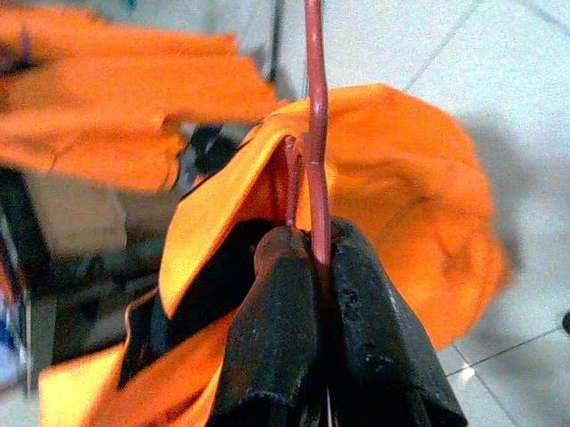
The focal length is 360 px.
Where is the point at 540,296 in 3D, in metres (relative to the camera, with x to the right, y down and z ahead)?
(0.499, 0.165, 0.686)

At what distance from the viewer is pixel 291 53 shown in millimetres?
911

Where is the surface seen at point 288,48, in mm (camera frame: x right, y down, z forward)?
(18, -416, 916)

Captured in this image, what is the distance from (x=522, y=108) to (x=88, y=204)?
1.056m

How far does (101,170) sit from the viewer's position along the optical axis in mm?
591

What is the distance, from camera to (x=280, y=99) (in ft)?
3.204

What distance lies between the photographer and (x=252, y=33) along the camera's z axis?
0.984m

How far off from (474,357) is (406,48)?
0.687 meters

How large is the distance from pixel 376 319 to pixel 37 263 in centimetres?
101.0

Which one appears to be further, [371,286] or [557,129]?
[557,129]

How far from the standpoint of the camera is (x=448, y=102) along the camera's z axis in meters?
0.688

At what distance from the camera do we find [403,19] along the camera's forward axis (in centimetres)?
71.1

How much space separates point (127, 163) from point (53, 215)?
1.629 ft

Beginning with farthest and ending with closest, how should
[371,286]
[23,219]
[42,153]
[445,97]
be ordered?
[23,219]
[445,97]
[42,153]
[371,286]

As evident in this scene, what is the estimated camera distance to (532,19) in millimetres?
575

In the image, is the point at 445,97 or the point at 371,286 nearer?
the point at 371,286

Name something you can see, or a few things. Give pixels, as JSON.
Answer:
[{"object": "thin red wire hanger", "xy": [313, 133]}]

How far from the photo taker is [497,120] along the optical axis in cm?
64.6
